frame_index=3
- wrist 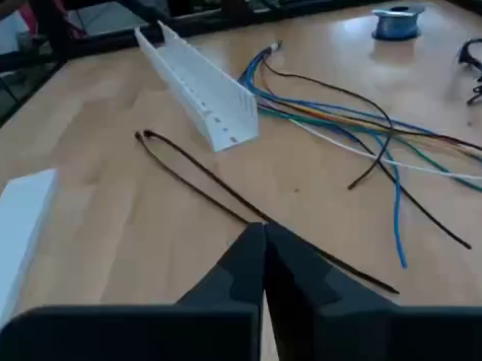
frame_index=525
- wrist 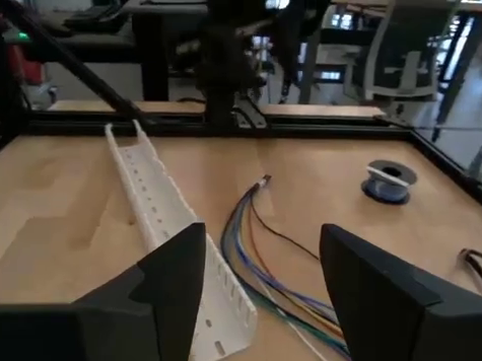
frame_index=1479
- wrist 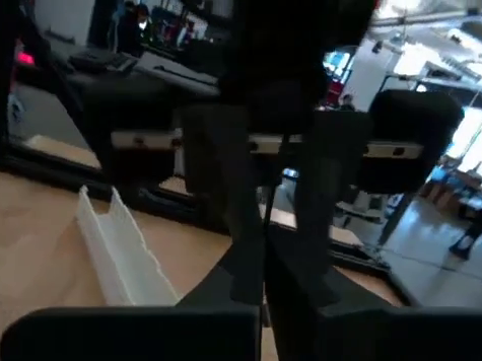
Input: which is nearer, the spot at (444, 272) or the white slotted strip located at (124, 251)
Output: the white slotted strip located at (124, 251)
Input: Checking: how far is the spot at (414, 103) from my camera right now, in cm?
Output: approximately 18.1 cm
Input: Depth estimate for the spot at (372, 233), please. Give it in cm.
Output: approximately 284.4 cm
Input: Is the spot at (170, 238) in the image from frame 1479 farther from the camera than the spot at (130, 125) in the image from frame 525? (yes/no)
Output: no
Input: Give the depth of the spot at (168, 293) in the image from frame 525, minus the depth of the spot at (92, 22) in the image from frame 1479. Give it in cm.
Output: -365.5 cm
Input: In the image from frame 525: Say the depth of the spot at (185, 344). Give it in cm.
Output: approximately 8.2 cm
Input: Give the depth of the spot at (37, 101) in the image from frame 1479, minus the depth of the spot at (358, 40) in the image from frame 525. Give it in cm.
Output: 35.0 cm
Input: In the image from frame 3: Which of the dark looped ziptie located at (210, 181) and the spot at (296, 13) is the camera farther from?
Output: the spot at (296, 13)
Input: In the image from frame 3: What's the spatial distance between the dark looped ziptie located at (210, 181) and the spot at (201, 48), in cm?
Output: approximately 37.6 cm
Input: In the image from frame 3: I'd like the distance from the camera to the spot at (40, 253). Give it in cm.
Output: approximately 25.5 cm
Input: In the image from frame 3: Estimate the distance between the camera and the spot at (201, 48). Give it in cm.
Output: approximately 58.8 cm
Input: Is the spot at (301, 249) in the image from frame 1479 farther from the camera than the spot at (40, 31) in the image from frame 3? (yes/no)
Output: no
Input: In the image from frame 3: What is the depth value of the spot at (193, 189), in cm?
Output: approximately 29.4 cm
